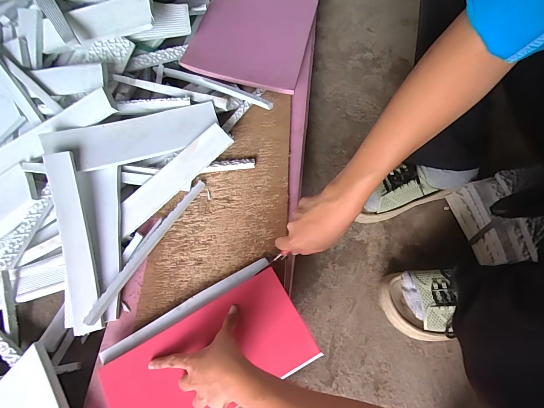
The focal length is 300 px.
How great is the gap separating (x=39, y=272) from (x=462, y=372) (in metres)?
0.708

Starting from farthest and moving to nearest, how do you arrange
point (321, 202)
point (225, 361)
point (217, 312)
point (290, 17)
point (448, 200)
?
point (290, 17) > point (448, 200) > point (217, 312) > point (321, 202) > point (225, 361)

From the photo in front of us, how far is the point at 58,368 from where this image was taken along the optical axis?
0.463m

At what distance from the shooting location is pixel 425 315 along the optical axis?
457 millimetres

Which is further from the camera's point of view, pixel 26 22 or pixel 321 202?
pixel 26 22

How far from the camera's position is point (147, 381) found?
392mm

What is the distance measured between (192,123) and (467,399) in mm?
623

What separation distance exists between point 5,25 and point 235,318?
67.7 cm

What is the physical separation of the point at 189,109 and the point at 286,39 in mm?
255

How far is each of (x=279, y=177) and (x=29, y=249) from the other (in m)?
0.441

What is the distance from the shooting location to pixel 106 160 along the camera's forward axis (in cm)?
47.9

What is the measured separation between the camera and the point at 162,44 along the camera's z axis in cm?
57.4

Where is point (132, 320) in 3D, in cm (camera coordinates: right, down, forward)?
(-21.5, 18.0, 45.8)

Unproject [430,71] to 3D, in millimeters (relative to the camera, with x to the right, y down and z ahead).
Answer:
(141, -119, 264)

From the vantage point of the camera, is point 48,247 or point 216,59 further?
point 216,59

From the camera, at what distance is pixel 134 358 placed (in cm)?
40.5

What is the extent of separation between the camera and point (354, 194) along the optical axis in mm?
321

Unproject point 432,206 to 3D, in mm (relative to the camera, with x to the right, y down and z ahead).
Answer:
(307, 5, 568)

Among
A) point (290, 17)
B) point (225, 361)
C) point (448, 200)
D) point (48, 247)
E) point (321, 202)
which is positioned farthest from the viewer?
point (290, 17)

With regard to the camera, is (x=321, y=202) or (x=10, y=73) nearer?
(x=321, y=202)

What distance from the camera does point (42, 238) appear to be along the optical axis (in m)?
0.501

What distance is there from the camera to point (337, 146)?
61.2 cm

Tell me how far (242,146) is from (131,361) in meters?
0.376
